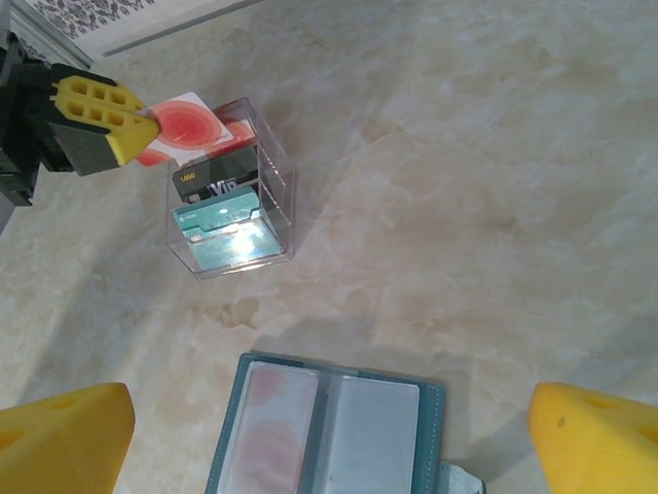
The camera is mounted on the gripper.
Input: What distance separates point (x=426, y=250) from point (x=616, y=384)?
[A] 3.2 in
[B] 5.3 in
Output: [B]
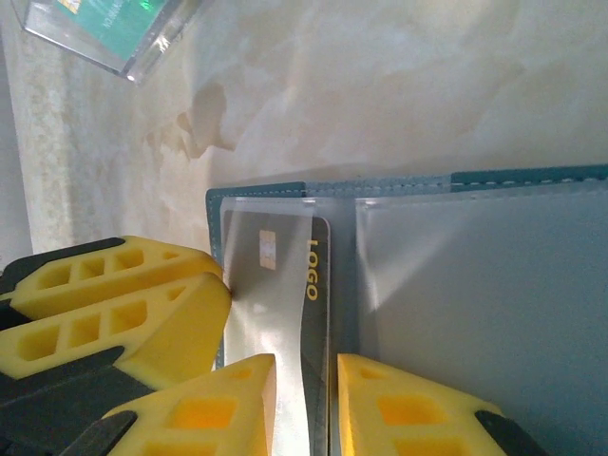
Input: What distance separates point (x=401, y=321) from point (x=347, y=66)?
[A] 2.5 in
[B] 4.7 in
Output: [A]
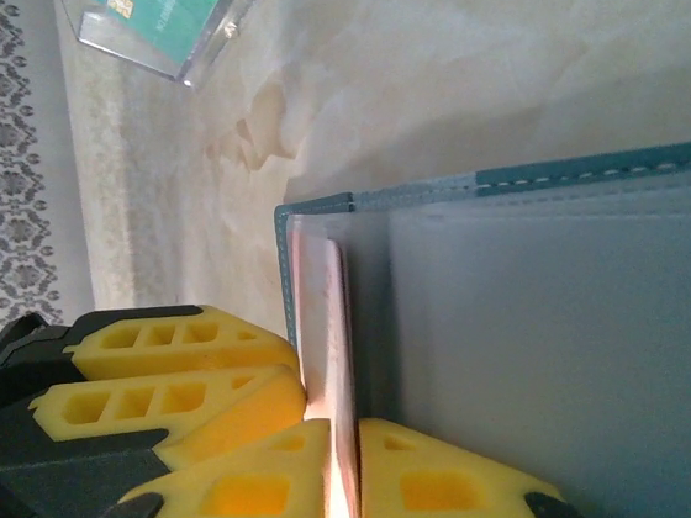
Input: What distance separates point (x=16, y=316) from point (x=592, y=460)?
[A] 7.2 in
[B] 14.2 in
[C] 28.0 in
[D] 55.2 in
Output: [C]
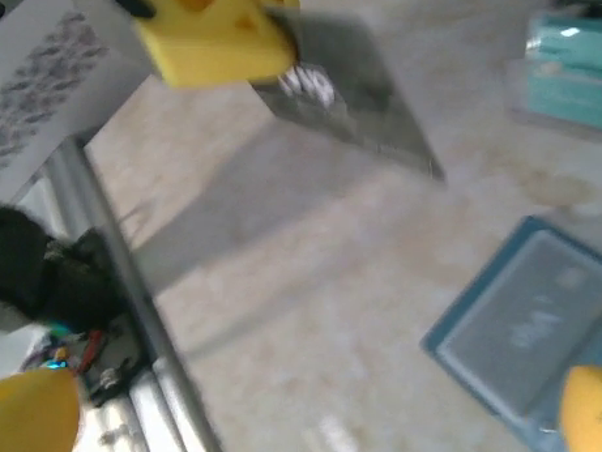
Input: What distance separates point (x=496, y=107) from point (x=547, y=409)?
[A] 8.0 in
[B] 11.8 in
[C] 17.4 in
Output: [A]
